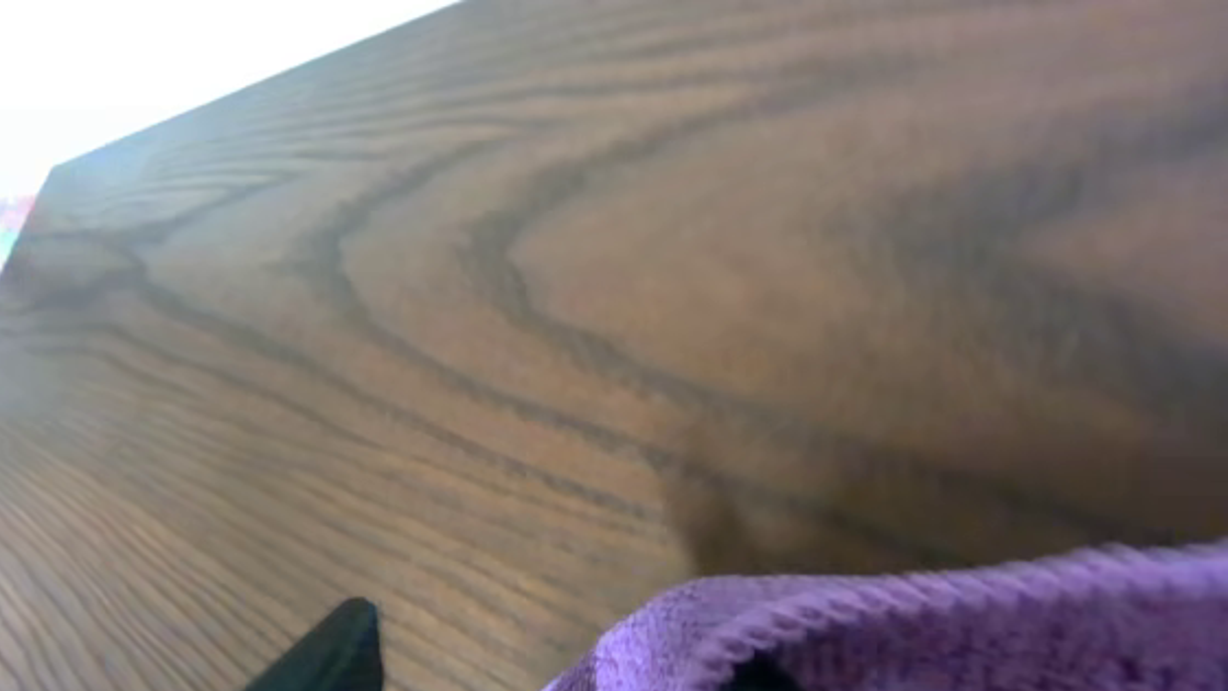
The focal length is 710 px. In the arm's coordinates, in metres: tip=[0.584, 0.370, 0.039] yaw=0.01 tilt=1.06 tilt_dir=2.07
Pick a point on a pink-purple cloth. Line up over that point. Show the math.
Pink-purple cloth: at (1031, 672)
Going straight down, the gripper lands at: (627, 667)
Offset right in the picture ~ 0.054 m
Offset up in the picture ~ -0.003 m
Picture right, in the arm's axes = (cos(yaw), sin(yaw)) = (cos(0.01), sin(0.01)) = (1.000, 0.010)
Picture up, in the arm's axes = (-sin(yaw), cos(yaw)) = (-0.010, 1.000)
Move = offset right * picture right + offset up * picture up = 0.054 * (1.000, 0.010) + (-0.003) * (-0.010, 1.000) = (0.054, -0.002) m
Target = tip + move = (0.584, 0.370) + (0.054, -0.002) = (0.638, 0.368) m
Distance to move = sqrt(0.054**2 + (-0.002)**2) = 0.054 m
Already lined up (within 0.02 m)? 0.054 >= 0.02, so no
